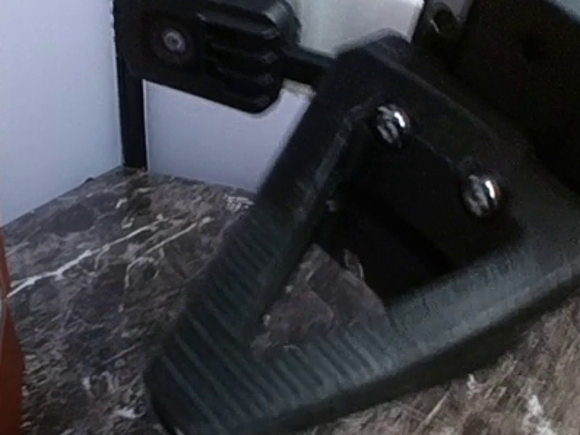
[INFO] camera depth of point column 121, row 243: 52 centimetres
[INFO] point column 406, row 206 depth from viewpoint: 10 centimetres
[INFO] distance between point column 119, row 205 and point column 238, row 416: 58 centimetres
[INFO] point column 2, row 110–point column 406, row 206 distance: 60 centimetres
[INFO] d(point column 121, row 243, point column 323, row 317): 24 centimetres
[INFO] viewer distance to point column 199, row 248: 52 centimetres
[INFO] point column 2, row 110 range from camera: 54 centimetres
